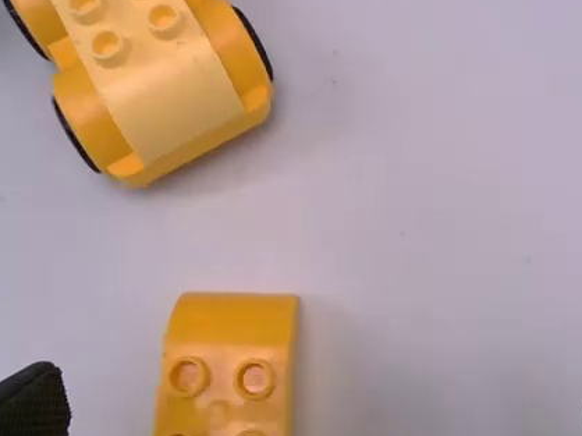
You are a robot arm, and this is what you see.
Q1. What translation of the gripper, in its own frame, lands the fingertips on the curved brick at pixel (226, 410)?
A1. Left: 23 millimetres, down: 27 millimetres, forward: 20 millimetres.

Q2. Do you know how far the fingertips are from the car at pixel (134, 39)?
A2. 104 millimetres.

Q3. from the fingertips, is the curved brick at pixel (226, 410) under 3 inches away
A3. Yes.

